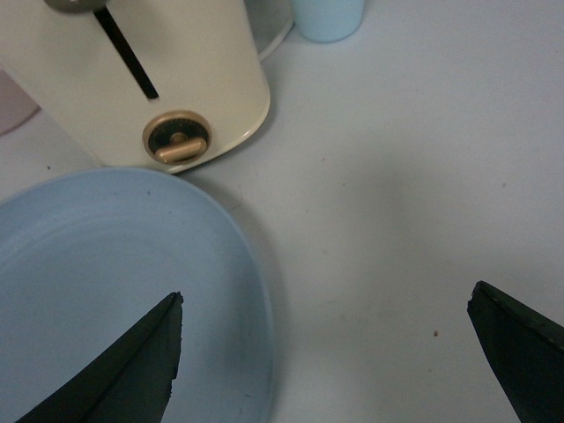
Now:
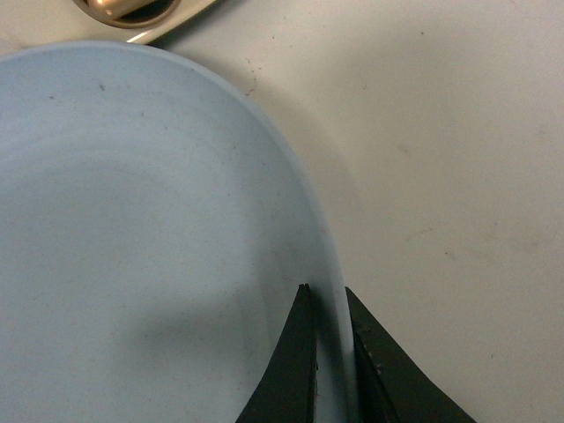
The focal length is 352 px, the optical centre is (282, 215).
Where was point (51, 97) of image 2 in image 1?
[117, 195]
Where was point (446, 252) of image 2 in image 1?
[341, 315]
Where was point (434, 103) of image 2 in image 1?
[345, 226]
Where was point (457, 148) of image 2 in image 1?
[355, 254]
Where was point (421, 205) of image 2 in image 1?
[330, 286]
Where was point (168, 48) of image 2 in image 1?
[192, 172]
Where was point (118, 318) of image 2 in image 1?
hidden
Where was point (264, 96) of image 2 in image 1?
[246, 209]
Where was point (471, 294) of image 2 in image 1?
[352, 343]
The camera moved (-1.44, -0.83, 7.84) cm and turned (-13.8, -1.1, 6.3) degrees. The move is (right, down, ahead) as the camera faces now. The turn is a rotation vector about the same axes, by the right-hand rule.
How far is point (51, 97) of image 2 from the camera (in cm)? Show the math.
Match in image 1: (117, 195)
Lens distortion: small
With the camera's turn undone = (117, 195) rotated by (13.8, 1.1, -6.3) degrees = (113, 127)
Shift in x = 113 - 51 = 62 px
Pixels from centre = 113 - 282 = -169 px
Depth = (focal length * move right - pixels from centre * move ahead) / shift = (352 * (-1.44) - (-169) * 7.84) / 62 = (-506.88 - (-1324.96)) / 62 = 818.08 / 62 = 13.2 cm
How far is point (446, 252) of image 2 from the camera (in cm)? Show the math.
Match in image 1: (341, 315)
Lens distortion: small
With the camera's turn undone = (341, 315) rotated by (13.8, 1.1, -6.3) degrees = (351, 221)
Shift in x = 351 - 446 = -95 px
Pixels from centre = 351 - 282 = 69 px
Depth = (focal length * move right - pixels from centre * move ahead) / shift = (352 * (-1.44) - 69 * 7.84) / (-95) = (-506.88 - 540.96) / (-95) = -1047.84 / (-95) = 11.0 cm
